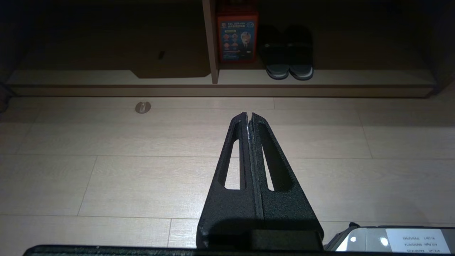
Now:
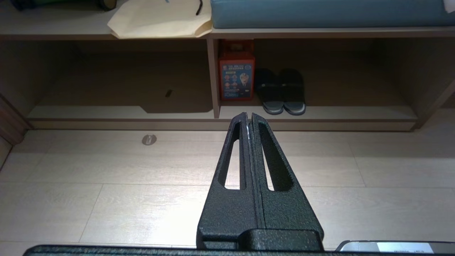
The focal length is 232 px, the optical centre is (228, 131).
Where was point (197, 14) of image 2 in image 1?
out of view
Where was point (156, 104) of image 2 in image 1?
[148, 67]
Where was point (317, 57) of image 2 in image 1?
[329, 11]
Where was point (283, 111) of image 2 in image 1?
[288, 75]
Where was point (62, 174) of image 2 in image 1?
[53, 146]
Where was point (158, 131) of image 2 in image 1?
[152, 97]
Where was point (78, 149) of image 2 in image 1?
[67, 118]
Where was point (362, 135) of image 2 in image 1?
[372, 102]
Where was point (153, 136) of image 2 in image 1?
[147, 104]
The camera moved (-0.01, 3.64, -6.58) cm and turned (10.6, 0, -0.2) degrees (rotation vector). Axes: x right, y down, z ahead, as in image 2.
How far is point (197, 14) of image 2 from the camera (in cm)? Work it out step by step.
Same point in image 1: out of view, so can't triangulate
Depth by eye ≈ 69.5 cm
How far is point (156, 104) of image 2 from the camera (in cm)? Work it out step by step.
Same point in image 1: (148, 67)
Lens distortion: small
Without the rotation = (148, 67) rotated by (-10.6, 0, 0.2) degrees = (151, 111)
Shift in y = 111 − 104 = 7 px, too small to triangulate
Depth by eye ≈ 97.5 cm
